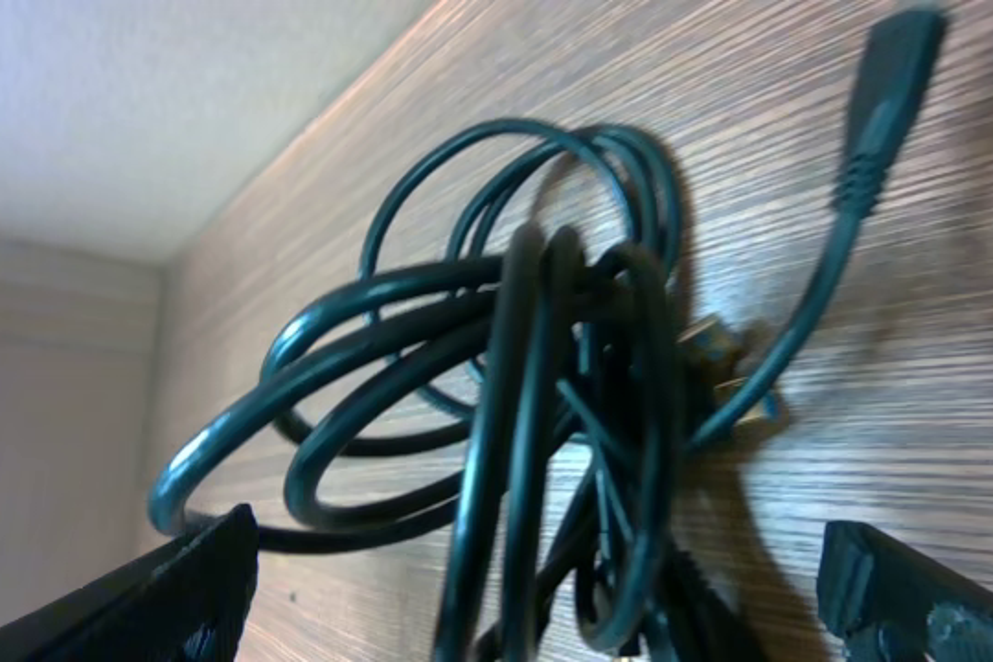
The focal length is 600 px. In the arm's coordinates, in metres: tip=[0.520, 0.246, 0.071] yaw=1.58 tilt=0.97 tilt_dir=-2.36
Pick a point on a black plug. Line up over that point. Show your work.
Black plug: at (907, 37)
Going straight down, the gripper lands at: (772, 514)
Error right in the image ≈ 0.049 m
Error up in the image ≈ 0.091 m
Image right, in the arm's axes = (cos(yaw), sin(yaw)) = (cos(1.58), sin(1.58)) = (-0.009, 1.000)
Image up, in the arm's axes = (-sin(yaw), cos(yaw)) = (-1.000, -0.009)
Move = error right × image right + error up × image up = 0.049 × (-0.009, 1.000) + 0.091 × (-1.000, -0.009) = (-0.091, 0.048) m
Goal = tip + move = (0.520, 0.246) + (-0.091, 0.048) = (0.429, 0.294) m
Length of the move = √((-0.091)² + 0.048²) = 0.103 m
Lined up before moving (within 0.02 m)? 0.103 ≥ 0.02, so no
